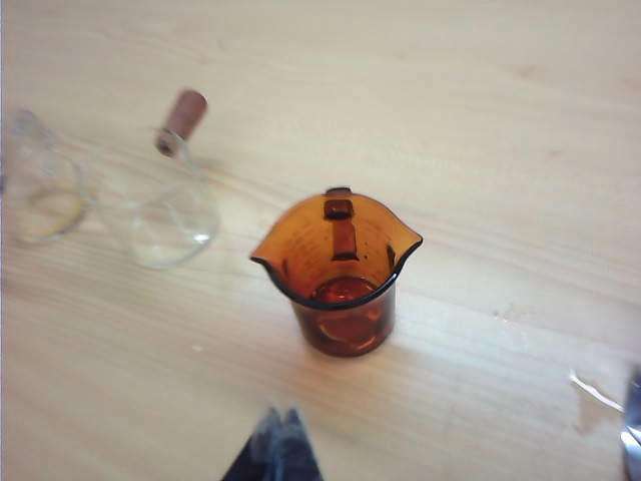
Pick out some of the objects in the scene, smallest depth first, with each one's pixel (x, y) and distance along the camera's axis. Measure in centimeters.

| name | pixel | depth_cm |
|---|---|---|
| amber glass measuring cup | [339, 255] | 23.3 |
| clear glass cup | [148, 189] | 30.9 |
| clear glass cup | [44, 201] | 31.3 |

